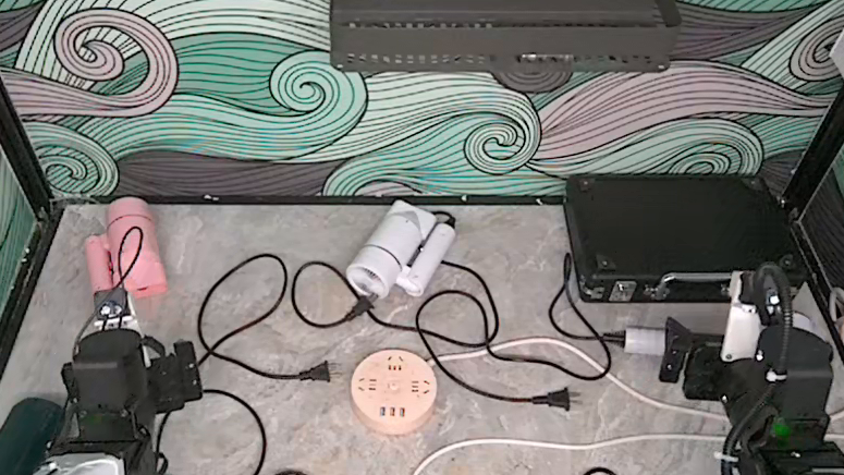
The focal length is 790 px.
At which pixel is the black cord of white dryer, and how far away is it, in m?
(550, 398), 0.994 m
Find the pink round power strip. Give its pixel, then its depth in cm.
(393, 391), 98.6 cm
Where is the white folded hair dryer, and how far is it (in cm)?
(410, 248), 112.7 cm
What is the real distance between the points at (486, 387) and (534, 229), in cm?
30.1
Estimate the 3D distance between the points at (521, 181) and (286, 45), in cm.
41.9
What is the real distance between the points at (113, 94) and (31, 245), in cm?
29.5
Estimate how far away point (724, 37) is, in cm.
105.9
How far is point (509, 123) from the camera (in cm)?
117.9
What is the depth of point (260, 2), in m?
1.028
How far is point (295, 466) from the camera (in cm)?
94.6
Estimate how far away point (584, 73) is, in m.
1.112
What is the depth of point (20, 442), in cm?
91.2
